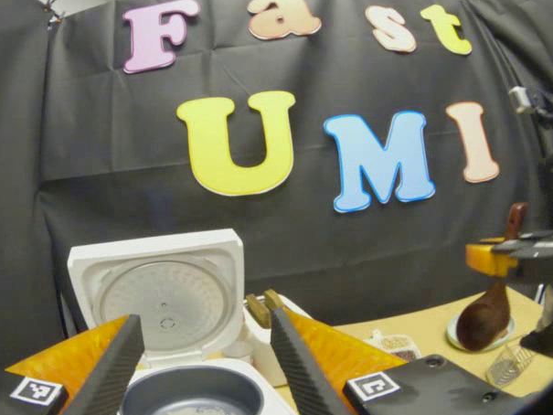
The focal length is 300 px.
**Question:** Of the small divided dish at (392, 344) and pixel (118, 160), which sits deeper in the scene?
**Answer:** Pixel (118, 160) is farther.

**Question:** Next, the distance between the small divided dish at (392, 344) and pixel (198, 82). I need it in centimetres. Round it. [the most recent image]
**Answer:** roughly 101 centimeters

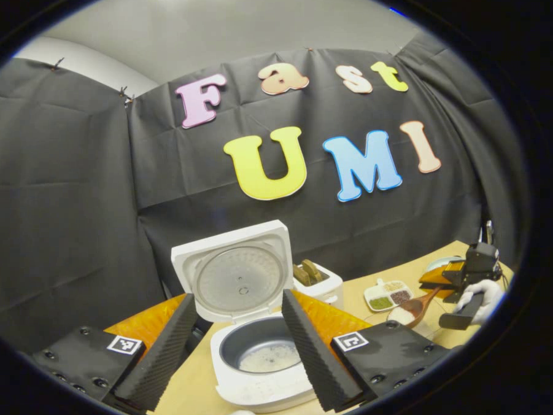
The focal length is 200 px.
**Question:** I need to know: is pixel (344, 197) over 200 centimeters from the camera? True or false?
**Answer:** False

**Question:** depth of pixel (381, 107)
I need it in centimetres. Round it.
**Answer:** Somewhere near 81 centimeters.

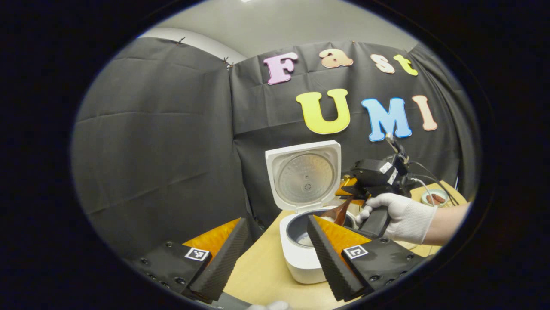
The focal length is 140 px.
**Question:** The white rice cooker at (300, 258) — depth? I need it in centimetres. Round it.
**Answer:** Depth: 27 centimeters.

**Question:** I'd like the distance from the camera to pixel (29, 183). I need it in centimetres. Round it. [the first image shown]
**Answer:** About 68 centimeters from the camera.

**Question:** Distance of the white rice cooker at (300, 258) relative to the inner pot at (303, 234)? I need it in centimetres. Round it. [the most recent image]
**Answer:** Around 20 centimeters, point to point.

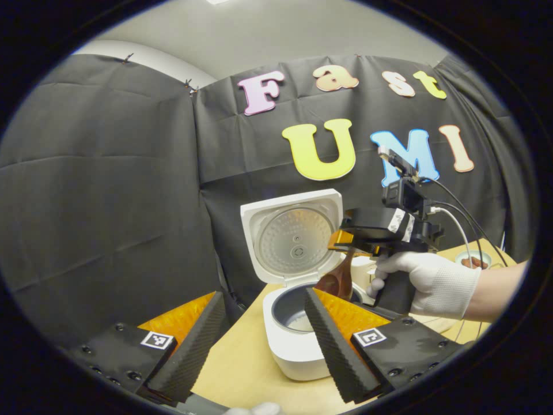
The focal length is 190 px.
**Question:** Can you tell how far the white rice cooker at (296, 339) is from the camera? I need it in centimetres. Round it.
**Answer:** Somewhere near 29 centimeters.

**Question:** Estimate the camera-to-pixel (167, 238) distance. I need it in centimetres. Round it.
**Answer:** It's 71 centimeters away.

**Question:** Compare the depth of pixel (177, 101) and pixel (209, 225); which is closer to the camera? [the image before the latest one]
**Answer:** Pixel (177, 101) is in front.

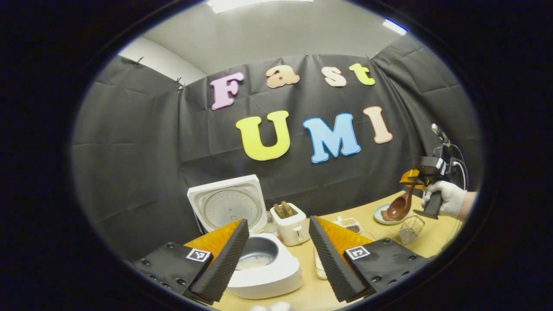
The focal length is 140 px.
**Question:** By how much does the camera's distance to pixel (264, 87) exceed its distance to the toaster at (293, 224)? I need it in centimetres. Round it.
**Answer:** Close to 40 centimeters.

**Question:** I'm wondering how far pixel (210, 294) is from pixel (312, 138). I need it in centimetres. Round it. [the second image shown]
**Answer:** My estimate is 80 centimeters.

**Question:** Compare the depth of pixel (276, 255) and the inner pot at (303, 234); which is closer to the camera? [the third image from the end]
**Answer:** Pretty sure it's pixel (276, 255).

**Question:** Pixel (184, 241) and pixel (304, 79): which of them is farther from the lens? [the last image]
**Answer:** That would be pixel (304, 79).

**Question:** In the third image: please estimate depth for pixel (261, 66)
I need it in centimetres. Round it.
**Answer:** 93 centimeters from the camera.

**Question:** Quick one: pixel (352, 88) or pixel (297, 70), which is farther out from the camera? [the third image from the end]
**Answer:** Pixel (297, 70) is further away.

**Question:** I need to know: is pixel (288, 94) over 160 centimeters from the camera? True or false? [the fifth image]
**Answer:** False

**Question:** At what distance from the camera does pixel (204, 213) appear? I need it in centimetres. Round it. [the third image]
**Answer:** That's 67 centimeters.

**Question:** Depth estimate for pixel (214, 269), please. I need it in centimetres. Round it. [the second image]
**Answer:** Its depth is about 37 centimeters.

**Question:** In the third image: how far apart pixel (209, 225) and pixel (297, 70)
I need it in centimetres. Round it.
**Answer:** That's roughly 135 centimeters.

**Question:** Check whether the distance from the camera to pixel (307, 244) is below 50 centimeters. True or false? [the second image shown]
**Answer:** False

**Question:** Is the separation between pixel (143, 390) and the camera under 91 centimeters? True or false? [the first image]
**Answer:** True

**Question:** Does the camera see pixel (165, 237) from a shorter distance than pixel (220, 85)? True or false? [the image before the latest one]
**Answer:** True

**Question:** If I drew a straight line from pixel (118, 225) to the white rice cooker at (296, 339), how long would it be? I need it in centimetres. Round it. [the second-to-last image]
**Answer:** That's roughly 71 centimeters.

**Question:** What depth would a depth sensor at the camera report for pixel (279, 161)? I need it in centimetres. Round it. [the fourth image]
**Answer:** The camera is 90 centimeters from pixel (279, 161).

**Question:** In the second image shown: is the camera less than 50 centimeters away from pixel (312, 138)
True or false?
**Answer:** False

